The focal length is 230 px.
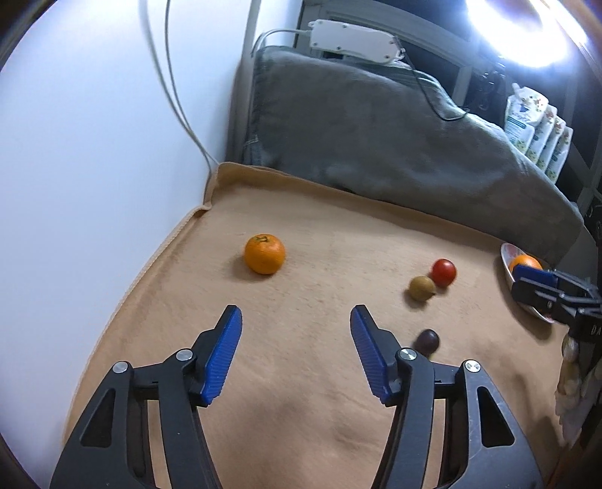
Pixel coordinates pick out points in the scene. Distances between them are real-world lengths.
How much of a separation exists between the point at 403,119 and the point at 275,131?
0.17 meters

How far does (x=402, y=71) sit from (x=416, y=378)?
330 mm

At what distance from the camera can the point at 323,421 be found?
119 mm

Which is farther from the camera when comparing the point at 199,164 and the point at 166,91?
the point at 199,164

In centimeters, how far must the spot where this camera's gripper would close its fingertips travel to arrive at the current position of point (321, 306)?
6.5

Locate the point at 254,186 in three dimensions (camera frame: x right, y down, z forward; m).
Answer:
(-0.054, -0.083, 0.288)

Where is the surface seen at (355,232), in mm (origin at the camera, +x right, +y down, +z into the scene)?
(71, -22, 272)

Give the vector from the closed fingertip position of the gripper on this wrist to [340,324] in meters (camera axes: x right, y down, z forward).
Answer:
(0.036, 0.025, 0.049)

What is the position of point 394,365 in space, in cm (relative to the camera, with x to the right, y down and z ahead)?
(3.5, 4.2, 7.1)

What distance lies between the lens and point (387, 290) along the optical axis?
0.705ft

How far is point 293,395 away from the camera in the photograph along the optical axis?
0.13 m

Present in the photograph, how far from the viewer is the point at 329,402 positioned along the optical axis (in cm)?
13.0

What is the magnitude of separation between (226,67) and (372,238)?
27.2 cm

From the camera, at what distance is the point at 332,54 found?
0.24 m

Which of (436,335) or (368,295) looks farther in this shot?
(368,295)

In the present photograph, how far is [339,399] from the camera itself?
0.434 ft

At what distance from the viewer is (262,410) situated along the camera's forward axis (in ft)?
0.39

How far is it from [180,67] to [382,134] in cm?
24.2

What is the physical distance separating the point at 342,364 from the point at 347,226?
170 millimetres

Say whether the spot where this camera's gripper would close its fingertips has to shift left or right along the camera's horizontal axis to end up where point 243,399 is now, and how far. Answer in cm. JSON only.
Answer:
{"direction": "left", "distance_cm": 3.3}

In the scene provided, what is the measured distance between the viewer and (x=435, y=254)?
0.27 meters

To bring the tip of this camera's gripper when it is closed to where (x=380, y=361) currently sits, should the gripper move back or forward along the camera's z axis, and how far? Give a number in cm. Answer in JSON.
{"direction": "back", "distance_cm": 5.7}

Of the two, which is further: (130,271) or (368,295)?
(368,295)

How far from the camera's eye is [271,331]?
16.5cm

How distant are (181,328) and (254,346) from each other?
2.21 inches

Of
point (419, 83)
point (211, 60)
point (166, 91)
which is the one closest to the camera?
point (166, 91)

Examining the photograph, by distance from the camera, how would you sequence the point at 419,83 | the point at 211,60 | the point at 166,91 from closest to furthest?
the point at 166,91 < the point at 211,60 < the point at 419,83
